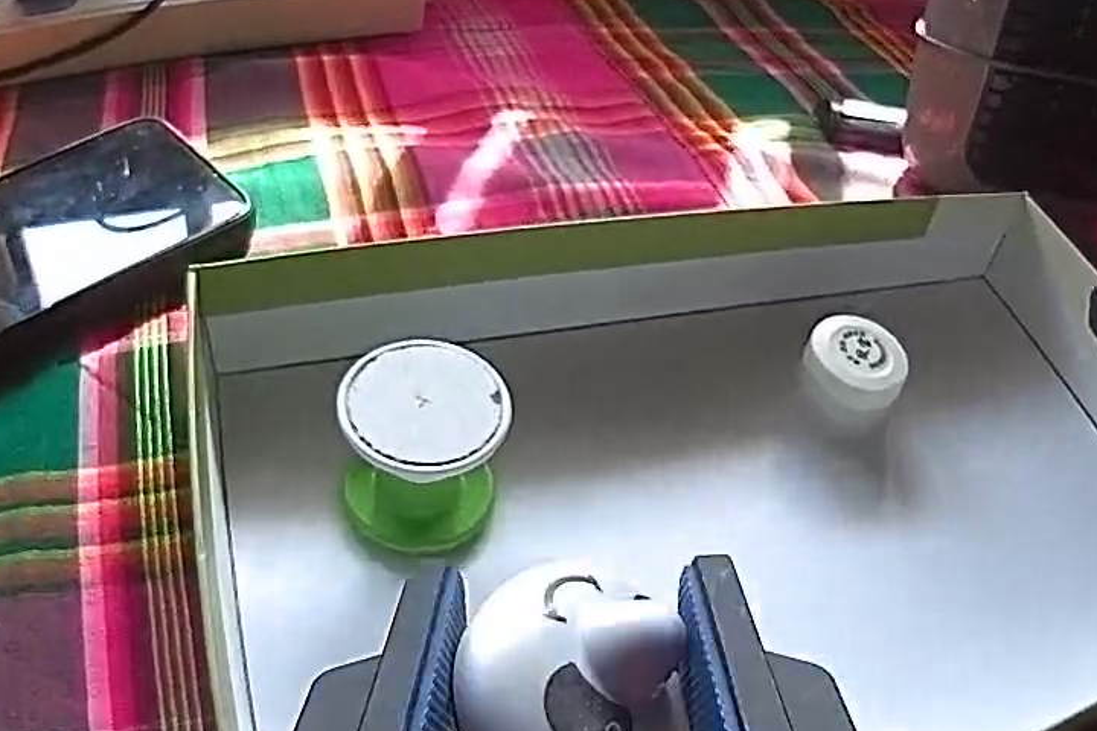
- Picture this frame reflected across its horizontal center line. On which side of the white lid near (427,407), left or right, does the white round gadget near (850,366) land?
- right
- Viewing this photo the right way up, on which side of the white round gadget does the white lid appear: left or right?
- left
